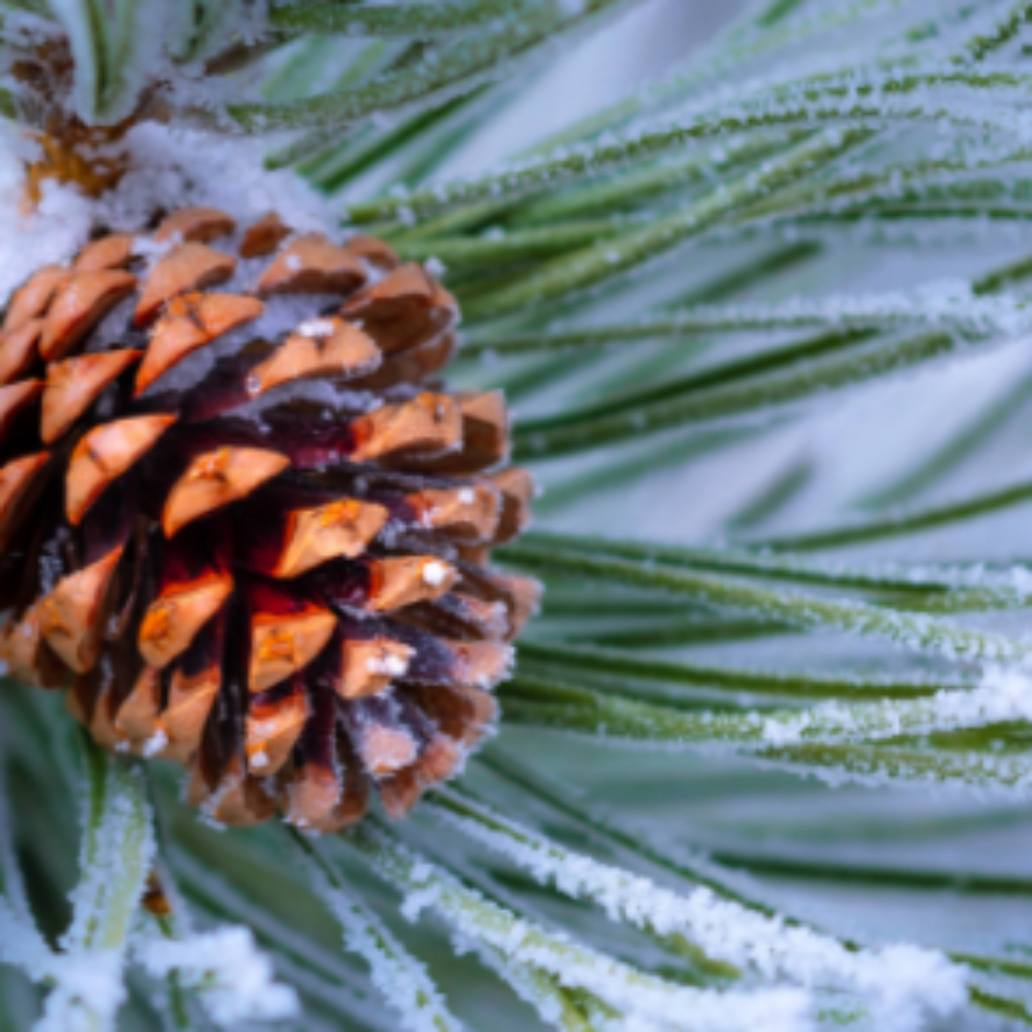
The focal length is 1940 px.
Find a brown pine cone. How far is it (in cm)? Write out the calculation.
Pixel: (243, 512)
Opposite edges: (68, 267), (432, 778)
Apparent size = sqrt((432 - 68)^2 + (778 - 267)^2) = 627 px
Real size: about 6.0 cm
Depth = focal length * real size / apparent size = 1940 * 6.0 / 627 = 18.6 cm
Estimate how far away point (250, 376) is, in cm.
18.3
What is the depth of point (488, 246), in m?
0.218
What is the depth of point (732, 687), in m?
0.206
